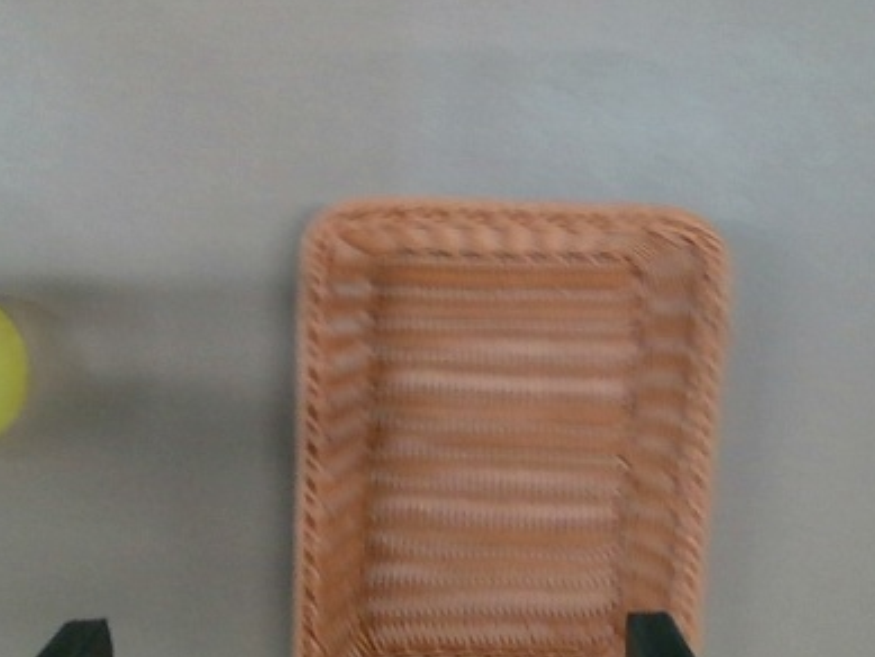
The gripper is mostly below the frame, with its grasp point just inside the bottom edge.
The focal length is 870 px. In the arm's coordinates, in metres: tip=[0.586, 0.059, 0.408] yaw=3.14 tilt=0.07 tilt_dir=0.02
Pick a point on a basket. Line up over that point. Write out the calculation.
Basket: at (507, 471)
Going straight down, the gripper lands at: (449, 333)
Error right in the picture ≈ 0.037 m
Error up in the picture ≈ -0.093 m
Picture right, in the arm's axes = (cos(yaw), sin(yaw)) = (cos(3.14), sin(3.14)) = (-1.000, 0.002)
Picture up, in the arm's axes = (-sin(yaw), cos(yaw)) = (-0.002, -1.000)
Move = error right * picture right + error up * picture up = 0.037 * (-1.000, 0.002) + (-0.093) * (-0.002, -1.000) = (-0.037, 0.093) m
Target = tip + move = (0.586, 0.059) + (-0.037, 0.093) = (0.549, 0.152) m
Distance to move = sqrt((-0.037)^2 + 0.093^2) = 0.100 m
Lined up before the move (within 0.02 m)? 0.100 >= 0.02, so no
